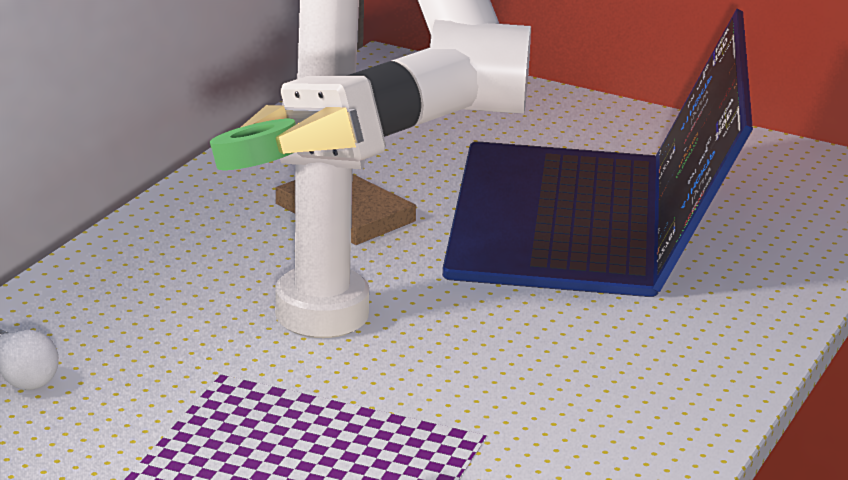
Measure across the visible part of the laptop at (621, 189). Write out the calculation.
Actual size ≈ 32.8 cm
Edges: (446, 278), (752, 124)
Size in the image = √((752 - 446)² + (278 - 124)²) = 343 px
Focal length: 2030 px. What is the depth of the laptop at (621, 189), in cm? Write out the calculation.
Distance = focal length × actual size / size in the image = 2030 × 32.8 / 343 = 194.1 cm
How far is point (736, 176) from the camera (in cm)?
218.6
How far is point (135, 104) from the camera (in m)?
2.209
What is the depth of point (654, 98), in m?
2.353
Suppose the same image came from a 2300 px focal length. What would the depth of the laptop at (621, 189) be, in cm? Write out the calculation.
Distance = focal length × actual size / size in the image = 2300 × 32.8 / 343 = 219.9 cm
